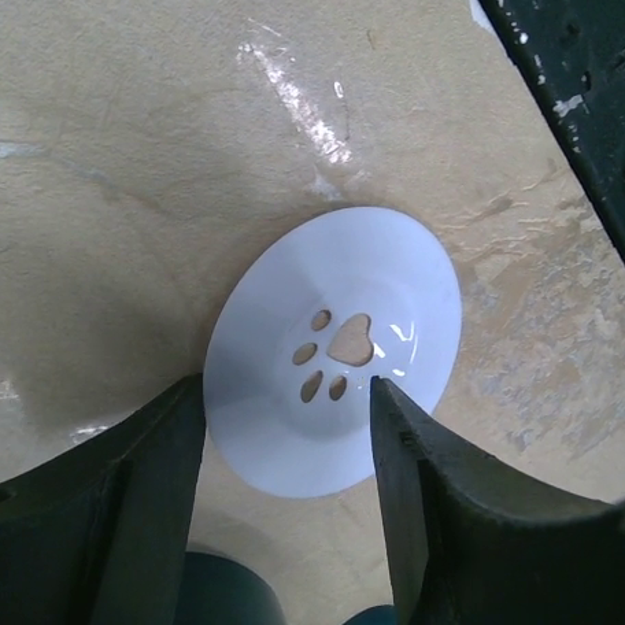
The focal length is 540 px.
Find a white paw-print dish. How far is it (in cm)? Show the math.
Position in the image: (335, 365)
Opposite edges: (224, 459), (437, 240)
Span in the image = √((437 - 224)² + (459 - 240)²) = 305 px
Physical span ≈ 9.2 cm
Distance = focal length · physical span / span in the image = 540 · 9.2 / 305 = 16.3 cm
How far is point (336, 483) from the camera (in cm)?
18.0
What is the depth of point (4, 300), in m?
0.122
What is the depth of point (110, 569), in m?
0.075
